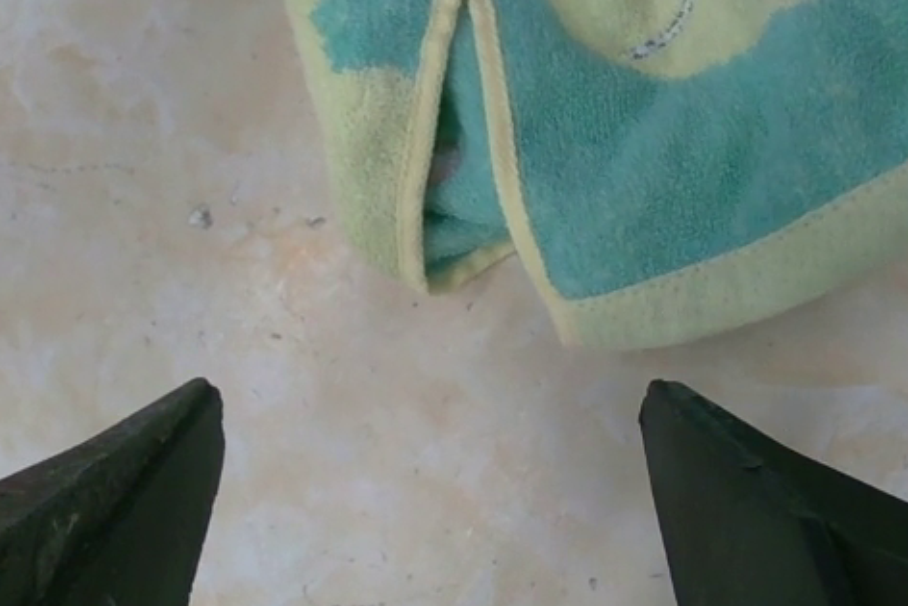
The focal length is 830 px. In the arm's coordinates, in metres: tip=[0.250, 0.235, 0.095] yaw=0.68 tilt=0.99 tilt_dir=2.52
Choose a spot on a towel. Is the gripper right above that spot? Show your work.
Towel: at (678, 85)
Where the gripper would land: (555, 377)
Offset right in the picture ≈ 0.036 m
Offset up in the picture ≈ 0.070 m
Picture right, in the arm's axes = (cos(yaw), sin(yaw)) = (cos(0.68), sin(0.68)) = (0.778, 0.629)
Picture up, in the arm's axes = (-sin(yaw), cos(yaw)) = (-0.629, 0.778)
Move = offset right × picture right + offset up × picture up = 0.036 × (0.778, 0.629) + 0.070 × (-0.629, 0.778) = (-0.016, 0.077) m
New position = tip + move = (0.250, 0.235) + (-0.016, 0.077) = (0.234, 0.312) m
Distance to move = √((-0.016)² + 0.077²) = 0.079 m
Lined up (within 0.02 m)? 0.079 ≥ 0.02, so no
